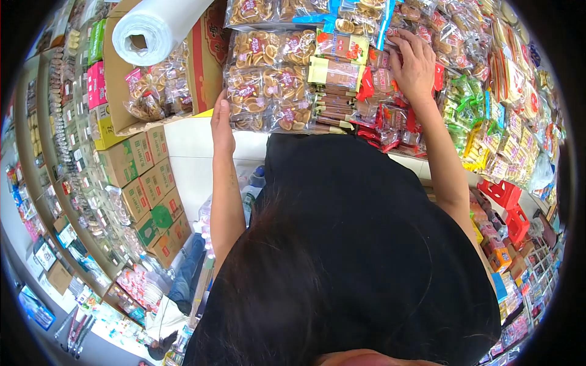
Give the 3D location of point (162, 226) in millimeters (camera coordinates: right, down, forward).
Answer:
(-1225, 385, 1554)

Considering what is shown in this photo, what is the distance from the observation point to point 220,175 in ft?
1.234

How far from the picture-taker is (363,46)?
0.253m

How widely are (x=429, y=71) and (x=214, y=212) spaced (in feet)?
1.658

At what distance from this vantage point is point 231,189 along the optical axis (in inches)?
15.23

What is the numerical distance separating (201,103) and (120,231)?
1.802 meters

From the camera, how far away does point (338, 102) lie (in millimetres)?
377

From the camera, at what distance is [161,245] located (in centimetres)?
153.2

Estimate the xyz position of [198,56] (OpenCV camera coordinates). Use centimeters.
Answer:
(-18.1, -27.3, 28.8)

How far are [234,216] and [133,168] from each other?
140.8 centimetres

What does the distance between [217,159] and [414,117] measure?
0.431 meters

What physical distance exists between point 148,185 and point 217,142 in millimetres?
1404

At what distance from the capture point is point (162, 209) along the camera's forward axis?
1.560m

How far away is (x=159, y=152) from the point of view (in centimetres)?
139.9

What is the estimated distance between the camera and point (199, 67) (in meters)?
0.303

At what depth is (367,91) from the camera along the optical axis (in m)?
0.311

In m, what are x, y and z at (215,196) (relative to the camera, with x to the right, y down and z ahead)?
(-0.148, 0.019, 0.377)

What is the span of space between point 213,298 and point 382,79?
0.501m
